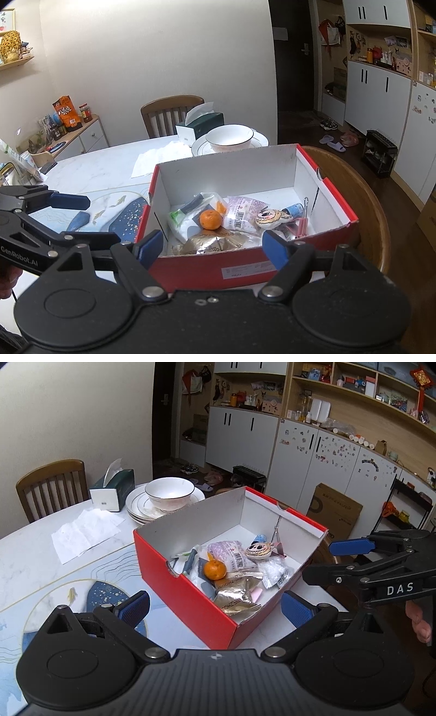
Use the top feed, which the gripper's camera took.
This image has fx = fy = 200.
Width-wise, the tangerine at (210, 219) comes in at 3.8 centimeters.
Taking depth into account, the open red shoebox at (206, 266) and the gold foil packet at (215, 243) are 6.1 centimeters apart.
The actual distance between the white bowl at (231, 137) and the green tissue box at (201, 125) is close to 14.5 centimeters.
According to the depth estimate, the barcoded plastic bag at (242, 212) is 32.7 centimeters from the camera.
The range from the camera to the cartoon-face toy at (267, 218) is 29.5 centimeters.
